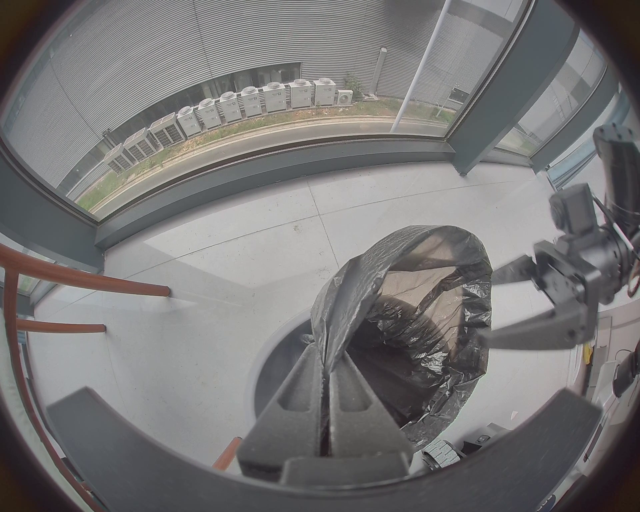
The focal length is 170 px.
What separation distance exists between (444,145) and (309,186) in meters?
0.611

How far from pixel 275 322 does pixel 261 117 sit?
1.620 ft

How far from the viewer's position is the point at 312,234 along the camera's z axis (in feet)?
1.451

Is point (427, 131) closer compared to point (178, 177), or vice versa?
point (178, 177)

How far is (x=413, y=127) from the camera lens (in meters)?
0.489

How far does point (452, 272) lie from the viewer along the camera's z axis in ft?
0.425

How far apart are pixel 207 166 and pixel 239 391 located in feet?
1.956

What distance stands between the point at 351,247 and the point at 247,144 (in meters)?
0.401

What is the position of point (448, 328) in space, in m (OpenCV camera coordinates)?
(0.132, 0.074, 0.144)

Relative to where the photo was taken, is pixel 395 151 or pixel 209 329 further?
pixel 395 151

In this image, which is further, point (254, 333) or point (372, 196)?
point (372, 196)

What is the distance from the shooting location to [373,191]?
0.499 metres

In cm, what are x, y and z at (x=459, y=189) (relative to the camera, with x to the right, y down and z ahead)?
(56.1, -26.8, 54.8)

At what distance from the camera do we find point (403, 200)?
0.499 meters

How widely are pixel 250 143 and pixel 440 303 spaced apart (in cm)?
53.7

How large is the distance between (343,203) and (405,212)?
19.7 centimetres

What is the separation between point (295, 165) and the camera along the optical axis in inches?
17.37

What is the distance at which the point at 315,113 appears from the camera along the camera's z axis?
0.379 meters

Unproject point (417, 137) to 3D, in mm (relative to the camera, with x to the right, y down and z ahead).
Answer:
(381, -457, 531)

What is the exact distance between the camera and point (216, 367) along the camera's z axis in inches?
13.03

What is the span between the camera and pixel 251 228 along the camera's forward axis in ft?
1.426
